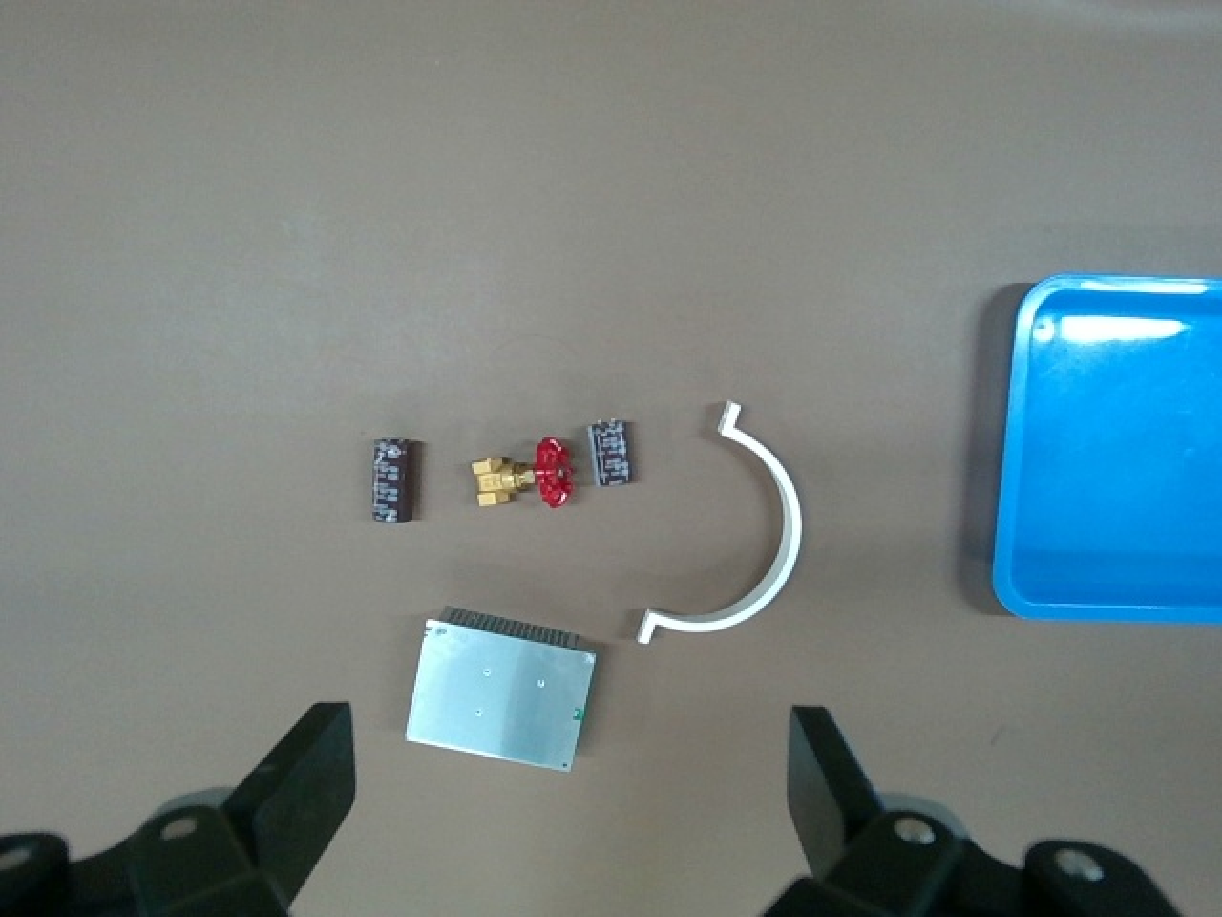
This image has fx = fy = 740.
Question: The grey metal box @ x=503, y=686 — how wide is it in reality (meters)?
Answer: roughly 0.128m

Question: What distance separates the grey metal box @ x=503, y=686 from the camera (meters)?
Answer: 0.560m or so.

